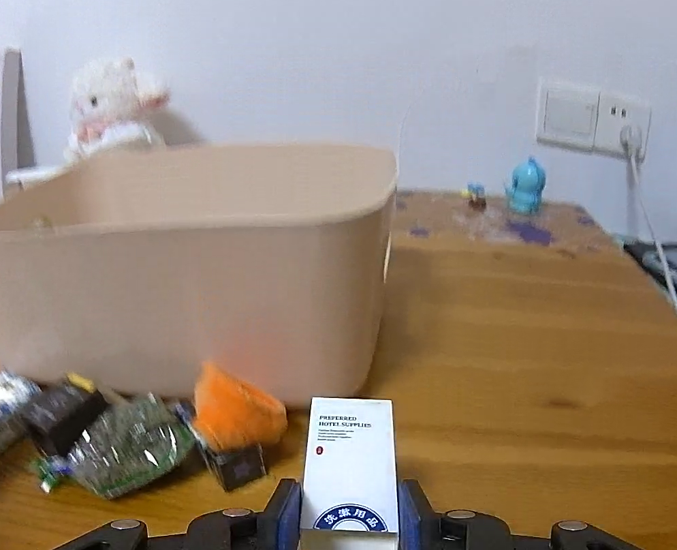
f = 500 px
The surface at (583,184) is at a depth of 27.4 inches.
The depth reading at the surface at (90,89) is 23.8 inches.
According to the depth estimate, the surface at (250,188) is 17.0 inches from the camera.
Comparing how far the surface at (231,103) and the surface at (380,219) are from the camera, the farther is the surface at (231,103).
